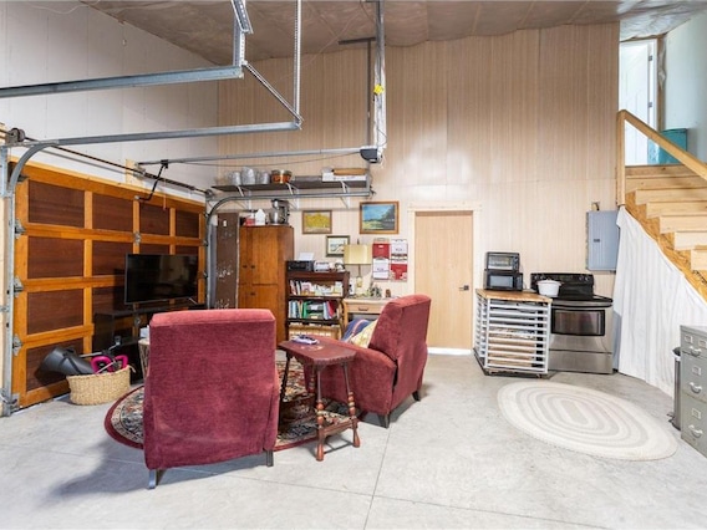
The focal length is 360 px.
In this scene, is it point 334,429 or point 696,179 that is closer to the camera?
point 334,429

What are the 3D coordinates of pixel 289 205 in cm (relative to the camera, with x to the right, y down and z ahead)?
(-103, -95, 577)

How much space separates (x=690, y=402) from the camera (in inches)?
108

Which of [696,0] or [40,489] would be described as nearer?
[40,489]

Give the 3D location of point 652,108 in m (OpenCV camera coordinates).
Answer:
(4.95, -2.59, 6.03)

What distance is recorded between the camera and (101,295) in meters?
3.94

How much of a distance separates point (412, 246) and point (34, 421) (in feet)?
15.2

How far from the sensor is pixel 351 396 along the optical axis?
8.95ft

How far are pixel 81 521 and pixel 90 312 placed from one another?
8.45ft

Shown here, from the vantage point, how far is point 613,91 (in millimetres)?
4974

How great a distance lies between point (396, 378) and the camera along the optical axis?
9.56ft

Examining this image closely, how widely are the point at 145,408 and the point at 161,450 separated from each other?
0.28 m

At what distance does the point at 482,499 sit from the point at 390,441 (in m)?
0.79

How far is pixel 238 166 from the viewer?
6040 mm

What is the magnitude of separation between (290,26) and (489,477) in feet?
18.5

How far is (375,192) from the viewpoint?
5561 millimetres

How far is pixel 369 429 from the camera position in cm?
288

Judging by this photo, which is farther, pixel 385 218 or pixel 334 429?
pixel 385 218

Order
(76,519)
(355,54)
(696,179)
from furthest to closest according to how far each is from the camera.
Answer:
(355,54) > (696,179) > (76,519)

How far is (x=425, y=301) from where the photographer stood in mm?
3180

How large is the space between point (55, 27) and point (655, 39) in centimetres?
826

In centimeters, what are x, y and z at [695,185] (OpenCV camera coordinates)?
(430, -100, 460)

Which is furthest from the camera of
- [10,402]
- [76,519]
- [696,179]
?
[696,179]
